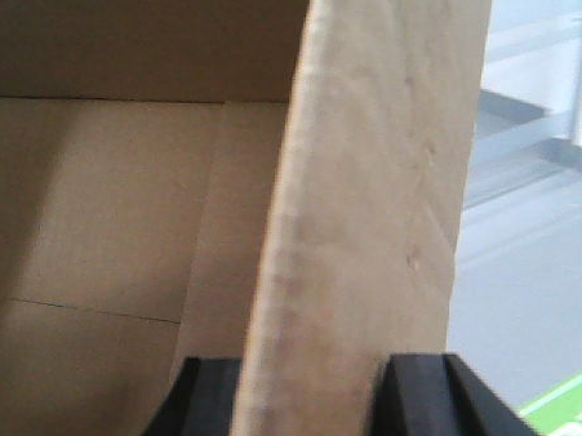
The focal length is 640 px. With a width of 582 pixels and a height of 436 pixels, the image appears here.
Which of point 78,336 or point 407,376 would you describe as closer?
point 407,376

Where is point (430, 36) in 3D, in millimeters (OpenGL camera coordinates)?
(30, 39, -140)

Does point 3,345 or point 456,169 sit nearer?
point 456,169

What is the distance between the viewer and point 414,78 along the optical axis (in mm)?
130

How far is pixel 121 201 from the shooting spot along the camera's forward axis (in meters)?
0.37

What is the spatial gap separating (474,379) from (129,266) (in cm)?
29.3

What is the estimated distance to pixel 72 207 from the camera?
38.3 centimetres

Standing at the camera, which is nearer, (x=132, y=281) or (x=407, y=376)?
(x=407, y=376)

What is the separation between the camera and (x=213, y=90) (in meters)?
0.35

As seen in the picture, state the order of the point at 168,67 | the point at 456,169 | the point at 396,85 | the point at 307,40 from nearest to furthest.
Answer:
the point at 307,40
the point at 396,85
the point at 456,169
the point at 168,67

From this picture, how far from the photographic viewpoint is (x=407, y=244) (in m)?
0.13

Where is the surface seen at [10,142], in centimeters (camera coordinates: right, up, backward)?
(-17.4, 4.7, -41.5)

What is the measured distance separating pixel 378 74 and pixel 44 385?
0.32 meters

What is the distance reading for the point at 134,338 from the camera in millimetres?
356

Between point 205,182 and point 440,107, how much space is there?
0.23 m

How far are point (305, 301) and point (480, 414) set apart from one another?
0.094ft

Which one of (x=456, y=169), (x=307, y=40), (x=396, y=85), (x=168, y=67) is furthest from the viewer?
(x=168, y=67)

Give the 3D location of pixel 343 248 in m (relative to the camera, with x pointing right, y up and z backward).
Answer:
(0.008, -0.004, -0.095)

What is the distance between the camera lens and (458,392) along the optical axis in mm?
96

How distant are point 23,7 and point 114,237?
0.13 metres

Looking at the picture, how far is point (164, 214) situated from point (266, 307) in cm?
29.5

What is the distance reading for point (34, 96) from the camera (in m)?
0.41

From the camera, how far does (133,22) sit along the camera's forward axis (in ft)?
0.97
